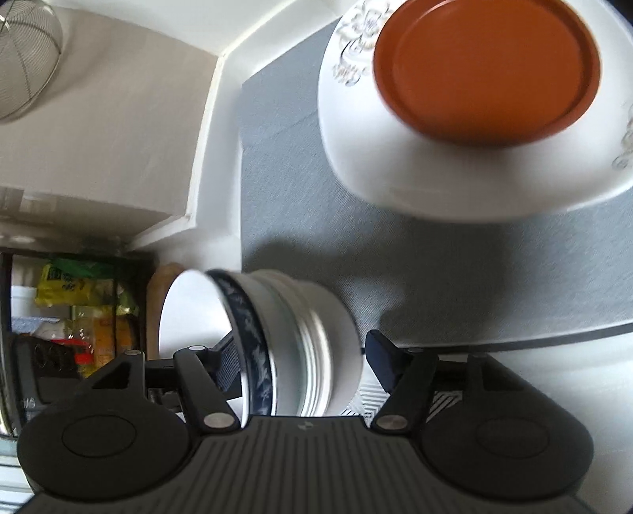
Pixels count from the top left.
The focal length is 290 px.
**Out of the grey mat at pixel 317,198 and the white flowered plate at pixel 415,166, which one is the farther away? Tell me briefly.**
It's the grey mat.

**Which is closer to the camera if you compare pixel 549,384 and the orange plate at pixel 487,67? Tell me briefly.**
Pixel 549,384 is the nearer one.

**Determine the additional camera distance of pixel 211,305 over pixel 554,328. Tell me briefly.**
Depth difference is 7.6 cm.

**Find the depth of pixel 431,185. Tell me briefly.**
The camera is 15.0 cm from pixel 431,185.

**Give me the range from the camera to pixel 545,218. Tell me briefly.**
Depth: 11.8 cm.

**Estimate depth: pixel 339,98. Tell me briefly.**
The depth is 19.0 cm.

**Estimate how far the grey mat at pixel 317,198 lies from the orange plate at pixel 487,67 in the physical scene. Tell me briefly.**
Around 16.2 cm, point to point.

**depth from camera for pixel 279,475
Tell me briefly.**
Looks like 4.3 cm.

